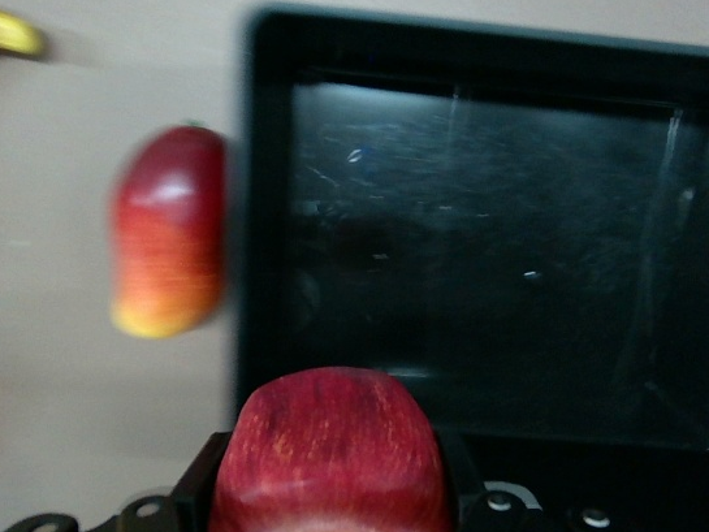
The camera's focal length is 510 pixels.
point (x=549, y=459) or the apple at pixel (x=329, y=467) in front	apple at pixel (x=329, y=467)
